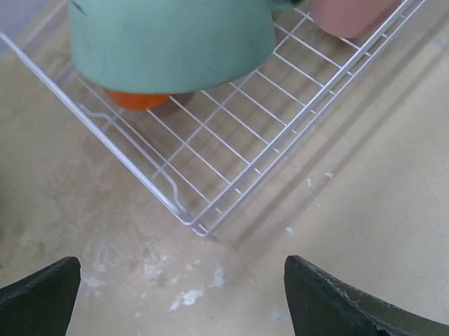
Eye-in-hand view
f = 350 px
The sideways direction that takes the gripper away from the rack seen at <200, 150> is left.
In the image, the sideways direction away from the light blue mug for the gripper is right.
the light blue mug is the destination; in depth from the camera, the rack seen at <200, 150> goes closer
